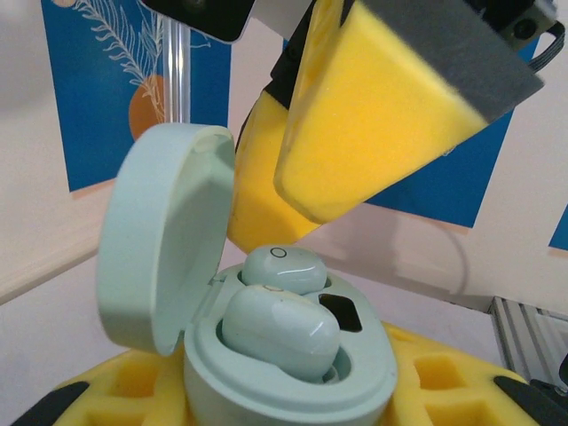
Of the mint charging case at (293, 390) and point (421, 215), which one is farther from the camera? point (421, 215)
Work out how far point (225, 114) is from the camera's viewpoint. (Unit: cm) 75.8 cm
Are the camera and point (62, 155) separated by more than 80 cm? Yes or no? no
